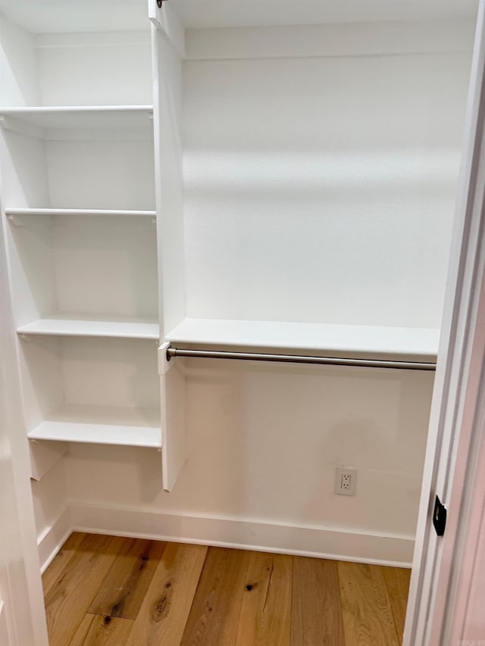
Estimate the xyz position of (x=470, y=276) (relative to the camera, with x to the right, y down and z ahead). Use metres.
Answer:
(0.33, -0.07, 0.65)

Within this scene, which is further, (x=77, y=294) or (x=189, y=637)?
(x=77, y=294)

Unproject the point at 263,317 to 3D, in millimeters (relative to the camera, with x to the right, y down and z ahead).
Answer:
(86, -22, 1870)

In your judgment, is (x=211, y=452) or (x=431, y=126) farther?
(x=211, y=452)

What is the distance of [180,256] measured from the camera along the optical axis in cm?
181

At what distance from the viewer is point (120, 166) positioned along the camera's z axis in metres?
1.80

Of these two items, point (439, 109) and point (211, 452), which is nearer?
point (439, 109)

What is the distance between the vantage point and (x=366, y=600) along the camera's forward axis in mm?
1786

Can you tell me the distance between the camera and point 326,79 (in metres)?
1.65

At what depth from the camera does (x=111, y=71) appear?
1735 mm

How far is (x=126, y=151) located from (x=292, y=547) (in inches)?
72.8

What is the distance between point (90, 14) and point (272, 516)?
211cm

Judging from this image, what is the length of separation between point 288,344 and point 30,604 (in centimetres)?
103

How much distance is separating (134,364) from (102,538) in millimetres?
876

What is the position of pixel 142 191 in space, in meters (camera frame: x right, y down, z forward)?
(-0.40, -0.53, 1.81)

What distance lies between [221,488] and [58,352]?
37.4 inches

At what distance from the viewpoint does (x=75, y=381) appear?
2.04 metres

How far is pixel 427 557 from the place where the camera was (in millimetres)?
780

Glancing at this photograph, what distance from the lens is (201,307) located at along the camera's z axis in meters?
1.90

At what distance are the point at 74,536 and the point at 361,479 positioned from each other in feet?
4.50

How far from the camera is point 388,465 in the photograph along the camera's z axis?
191 cm
